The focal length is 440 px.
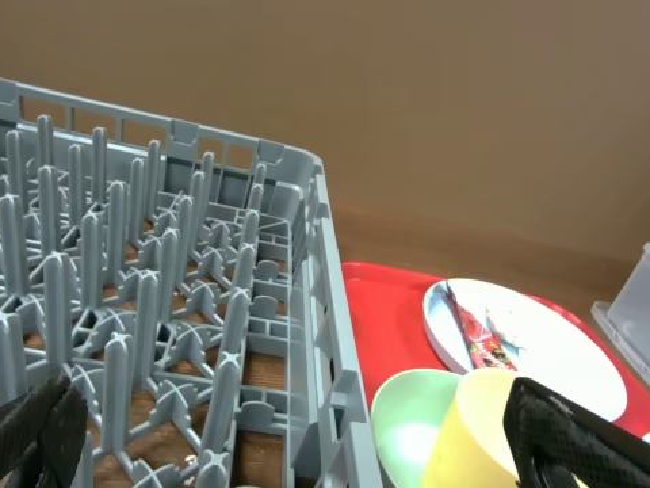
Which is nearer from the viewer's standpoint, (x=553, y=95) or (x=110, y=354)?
(x=110, y=354)

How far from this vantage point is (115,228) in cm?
33.1

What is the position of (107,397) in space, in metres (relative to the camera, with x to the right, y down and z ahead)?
(-0.105, 0.074, 0.205)

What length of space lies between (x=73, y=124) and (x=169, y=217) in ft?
0.50

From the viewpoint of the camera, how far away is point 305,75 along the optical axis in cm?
54.9

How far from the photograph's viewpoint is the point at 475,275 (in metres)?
0.56

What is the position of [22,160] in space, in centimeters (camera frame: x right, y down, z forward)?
(-26.3, -7.2, 36.2)

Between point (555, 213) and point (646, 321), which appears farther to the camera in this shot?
point (555, 213)

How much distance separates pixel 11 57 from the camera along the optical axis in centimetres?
50.1

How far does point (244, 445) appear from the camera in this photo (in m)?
0.27

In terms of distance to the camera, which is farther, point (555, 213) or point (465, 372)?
point (555, 213)

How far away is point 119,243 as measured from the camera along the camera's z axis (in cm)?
33.9

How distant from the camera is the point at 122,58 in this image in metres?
0.52

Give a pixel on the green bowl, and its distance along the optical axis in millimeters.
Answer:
(410,420), 307 millimeters

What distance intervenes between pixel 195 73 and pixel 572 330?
1.689ft

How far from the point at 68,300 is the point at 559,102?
621mm

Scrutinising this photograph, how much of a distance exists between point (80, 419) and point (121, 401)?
132 mm

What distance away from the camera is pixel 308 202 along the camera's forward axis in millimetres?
439
